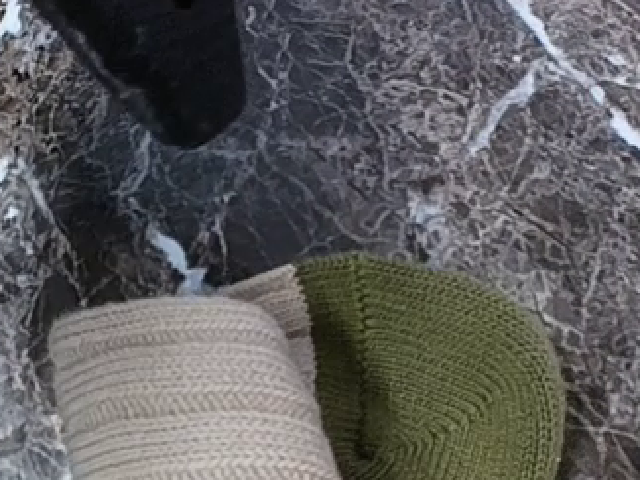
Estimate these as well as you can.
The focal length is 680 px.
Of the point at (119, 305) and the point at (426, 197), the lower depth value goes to the point at (119, 305).
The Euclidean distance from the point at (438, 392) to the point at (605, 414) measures 3.6 cm.
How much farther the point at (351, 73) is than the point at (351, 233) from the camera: 2.6 cm.
